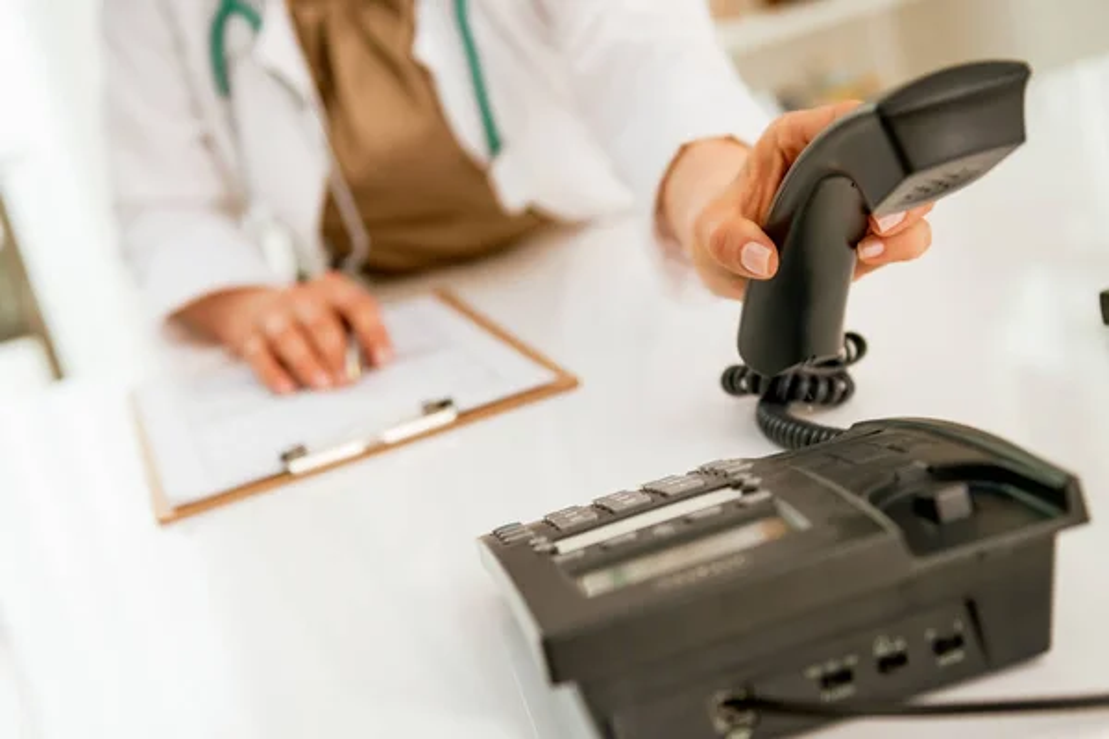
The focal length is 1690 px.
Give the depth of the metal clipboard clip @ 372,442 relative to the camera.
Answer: 84.2 centimeters.
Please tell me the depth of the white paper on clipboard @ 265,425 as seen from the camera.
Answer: It's about 90.1 centimeters away.
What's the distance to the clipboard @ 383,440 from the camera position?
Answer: Roughly 84.3 centimeters from the viewpoint.
